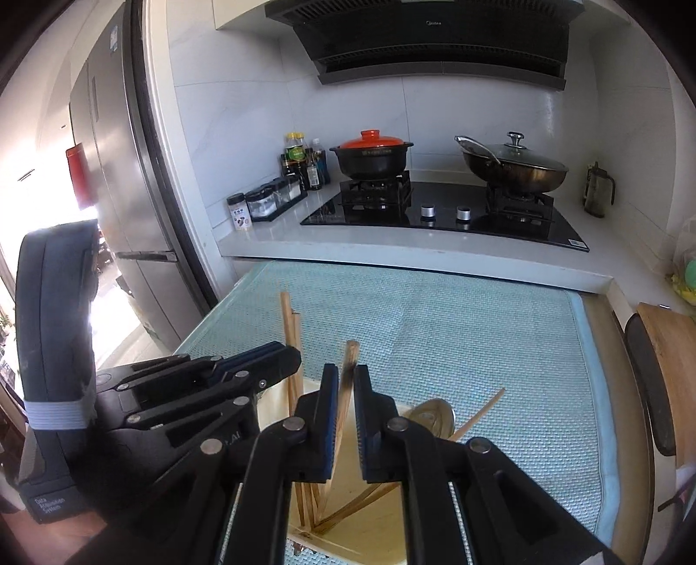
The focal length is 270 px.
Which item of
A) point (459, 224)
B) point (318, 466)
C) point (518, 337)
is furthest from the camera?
point (459, 224)

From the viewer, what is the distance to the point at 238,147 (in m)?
0.72

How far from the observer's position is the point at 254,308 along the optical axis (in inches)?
20.93

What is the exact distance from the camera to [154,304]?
113.7 centimetres

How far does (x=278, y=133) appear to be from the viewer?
88.0 centimetres

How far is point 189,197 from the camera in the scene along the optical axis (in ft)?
1.96

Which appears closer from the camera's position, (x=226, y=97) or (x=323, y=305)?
(x=323, y=305)

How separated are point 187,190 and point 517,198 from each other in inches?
34.43

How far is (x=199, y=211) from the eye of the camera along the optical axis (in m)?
0.64

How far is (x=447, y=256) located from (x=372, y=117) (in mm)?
714

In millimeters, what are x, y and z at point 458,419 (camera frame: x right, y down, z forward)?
(143, 148, 287)

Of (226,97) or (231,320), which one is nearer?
(231,320)

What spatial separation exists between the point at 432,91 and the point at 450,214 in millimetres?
540

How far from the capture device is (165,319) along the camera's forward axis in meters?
1.17

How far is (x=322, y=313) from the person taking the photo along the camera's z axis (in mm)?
485

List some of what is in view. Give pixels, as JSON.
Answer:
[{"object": "chopstick", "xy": [350, 356]}, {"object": "fridge", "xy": [113, 173]}]

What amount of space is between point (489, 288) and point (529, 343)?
0.14 metres

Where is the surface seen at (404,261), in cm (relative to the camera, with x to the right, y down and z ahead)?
(12.4, -8.0, 53.6)
